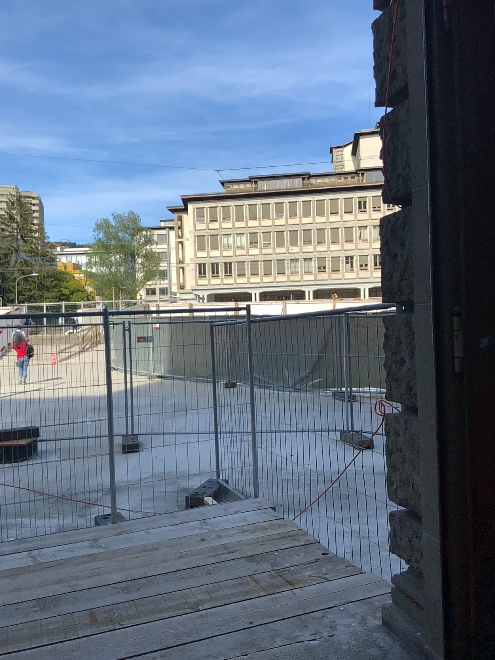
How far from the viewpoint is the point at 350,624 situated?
9.35 feet

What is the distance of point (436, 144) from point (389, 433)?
1499 mm

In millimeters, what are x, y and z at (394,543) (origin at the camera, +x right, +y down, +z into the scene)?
(769, 1150, 2861)

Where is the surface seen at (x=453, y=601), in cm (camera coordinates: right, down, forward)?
(74, 100, 197)

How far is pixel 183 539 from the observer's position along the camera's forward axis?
13.4 ft

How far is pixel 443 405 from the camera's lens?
6.56 feet

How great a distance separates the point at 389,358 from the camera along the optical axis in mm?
2854

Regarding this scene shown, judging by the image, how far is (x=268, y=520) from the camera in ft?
14.4

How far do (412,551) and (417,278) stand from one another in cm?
129

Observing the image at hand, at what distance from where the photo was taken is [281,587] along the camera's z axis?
3.26 metres

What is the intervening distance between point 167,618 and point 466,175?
8.66ft

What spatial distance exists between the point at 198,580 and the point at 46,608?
883 millimetres

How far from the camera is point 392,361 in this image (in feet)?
9.27

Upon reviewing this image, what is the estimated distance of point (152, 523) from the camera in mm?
4543

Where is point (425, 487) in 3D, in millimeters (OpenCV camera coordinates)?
(801, 736, 2463)

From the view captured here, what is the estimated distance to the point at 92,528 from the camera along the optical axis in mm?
4438

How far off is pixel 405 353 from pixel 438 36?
1.38 meters
